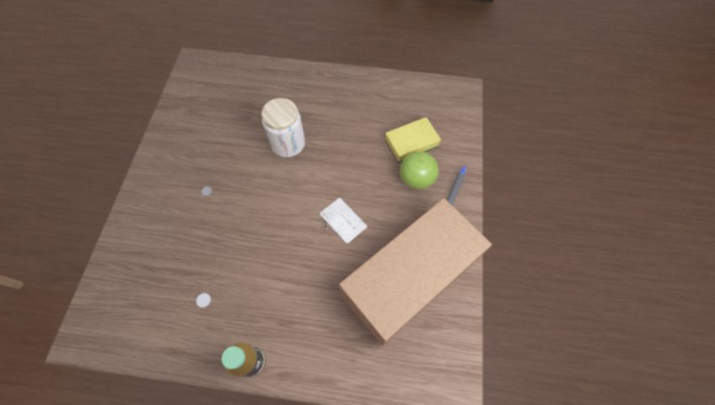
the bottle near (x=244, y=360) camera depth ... 582 millimeters
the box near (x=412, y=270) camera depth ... 664 millimeters
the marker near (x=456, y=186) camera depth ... 812 millimeters
